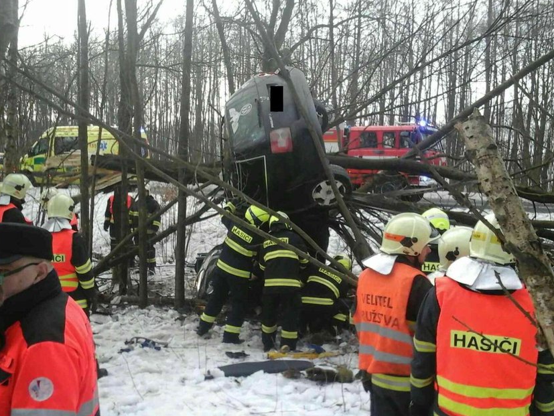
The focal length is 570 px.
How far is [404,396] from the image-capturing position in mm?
3458

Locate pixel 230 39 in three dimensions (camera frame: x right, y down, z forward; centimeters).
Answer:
(-135, -486, 1673)

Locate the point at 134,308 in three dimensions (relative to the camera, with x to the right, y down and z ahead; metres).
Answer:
(-2.03, 1.44, 8.18)

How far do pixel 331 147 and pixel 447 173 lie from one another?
38.3 feet

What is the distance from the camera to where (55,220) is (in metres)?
5.80

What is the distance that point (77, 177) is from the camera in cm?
1018

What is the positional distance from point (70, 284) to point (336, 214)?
3.52m

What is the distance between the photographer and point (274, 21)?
311 inches

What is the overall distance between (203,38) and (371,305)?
17.4 m

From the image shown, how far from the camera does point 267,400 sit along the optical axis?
16.6 ft

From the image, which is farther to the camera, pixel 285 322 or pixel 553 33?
pixel 553 33

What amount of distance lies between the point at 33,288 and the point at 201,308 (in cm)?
617

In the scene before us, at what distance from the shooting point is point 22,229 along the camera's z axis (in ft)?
6.99

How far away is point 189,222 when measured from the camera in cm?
831

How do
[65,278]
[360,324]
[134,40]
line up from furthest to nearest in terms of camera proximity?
[134,40] → [65,278] → [360,324]

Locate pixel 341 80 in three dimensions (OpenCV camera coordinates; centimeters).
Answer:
(93, -184, 834)

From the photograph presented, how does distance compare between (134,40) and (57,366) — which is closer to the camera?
(57,366)

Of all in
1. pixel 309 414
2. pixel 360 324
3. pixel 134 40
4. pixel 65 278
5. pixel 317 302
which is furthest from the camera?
pixel 134 40

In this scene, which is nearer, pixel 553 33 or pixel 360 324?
pixel 360 324

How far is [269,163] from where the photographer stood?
6882mm

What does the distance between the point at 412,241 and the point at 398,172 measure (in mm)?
4410

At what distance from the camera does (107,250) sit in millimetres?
15217

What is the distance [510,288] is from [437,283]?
0.34 m
